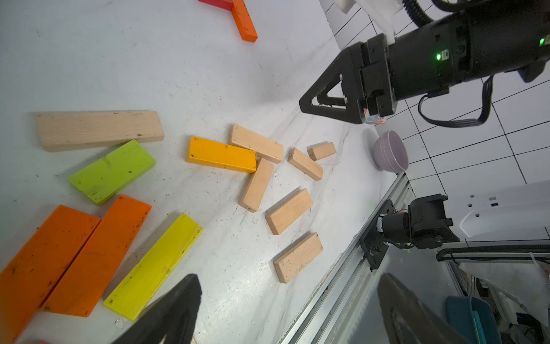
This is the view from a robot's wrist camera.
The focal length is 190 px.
Q: Give the distance from the end effector fingertips to the long natural-wood block at (x=100, y=130). Reply in plain English.
A: I'd put it at 216 millimeters.
Q: How big a vertical shift, in the gripper's frame, aims the gripper at the lime-green rectangular wooden block at (x=112, y=172)? Reply in plain English.
A: 7 millimeters up in the tool frame.
Q: How far is the yellow rectangular wooden block at (x=155, y=265) in front of your fingers, counting only the gripper's forward direction? Reply in plain English.
A: 64 millimeters more.
Q: Estimate the left/right move needed to align the gripper with the yellow rectangular wooden block at (x=155, y=265). Reply in plain English.
A: 122 millimeters left, roughly.
Q: Which way should I jog the tool to line it up with the lime-green rectangular wooden block at (x=112, y=172), left or right? Reply in plain English.
A: From what I can see, left.
Q: gripper pushed 220 millimeters where it points... still short of the lime-green rectangular wooden block at (x=112, y=172)? Write 1 for yes and 0 for no.
A: 0
